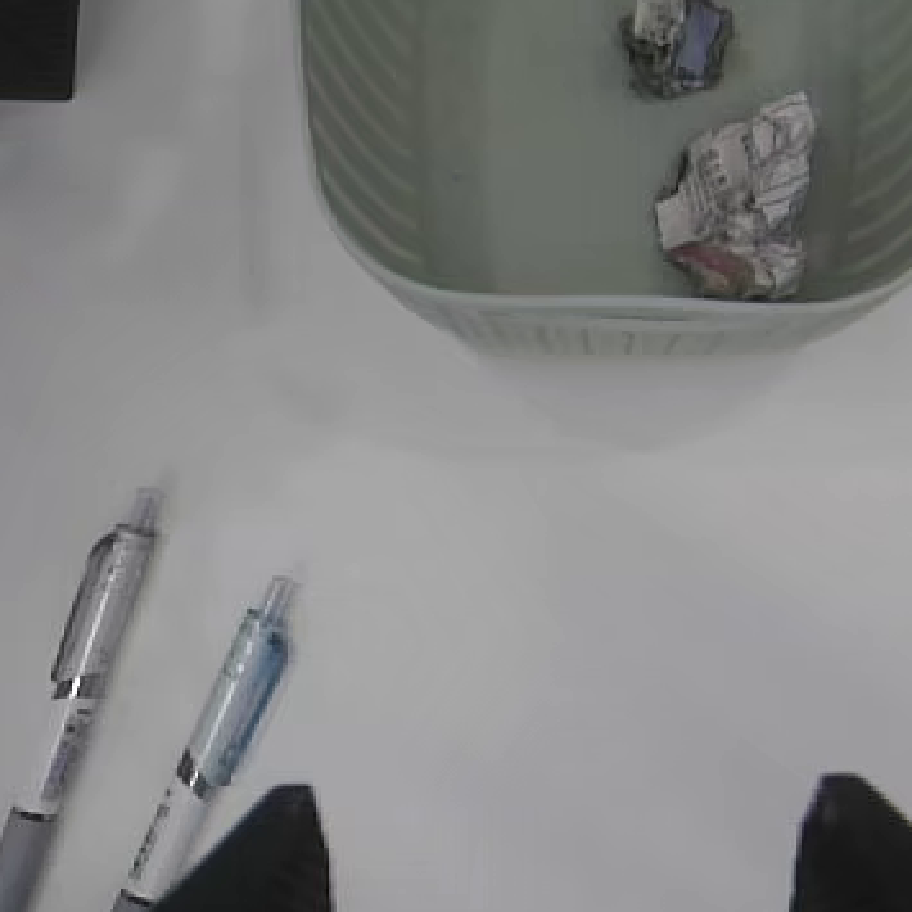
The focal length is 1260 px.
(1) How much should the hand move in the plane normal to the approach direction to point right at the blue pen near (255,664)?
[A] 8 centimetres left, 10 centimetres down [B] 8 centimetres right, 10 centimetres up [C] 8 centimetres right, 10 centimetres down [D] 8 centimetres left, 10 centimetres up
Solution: A
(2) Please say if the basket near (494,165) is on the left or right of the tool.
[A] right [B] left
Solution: B
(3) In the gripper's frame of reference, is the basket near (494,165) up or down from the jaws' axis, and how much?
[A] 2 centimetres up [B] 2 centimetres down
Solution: A
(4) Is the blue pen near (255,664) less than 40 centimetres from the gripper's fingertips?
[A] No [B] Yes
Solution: B
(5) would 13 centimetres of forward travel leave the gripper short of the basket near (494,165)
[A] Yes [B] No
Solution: A
